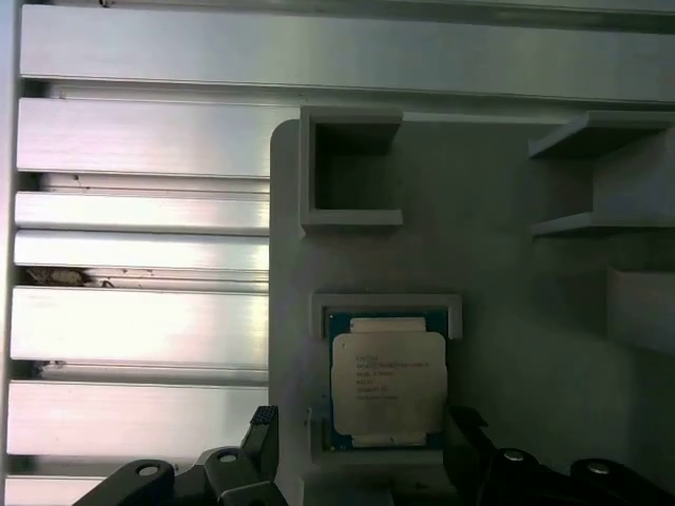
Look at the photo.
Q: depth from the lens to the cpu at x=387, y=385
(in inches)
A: 6.1in
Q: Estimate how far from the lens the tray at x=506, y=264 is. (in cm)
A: 17.1cm
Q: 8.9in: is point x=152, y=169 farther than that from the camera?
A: No
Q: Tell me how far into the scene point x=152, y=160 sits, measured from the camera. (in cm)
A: 17.6cm
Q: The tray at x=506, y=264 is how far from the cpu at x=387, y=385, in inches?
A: 2.8in
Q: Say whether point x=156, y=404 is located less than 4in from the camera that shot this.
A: No
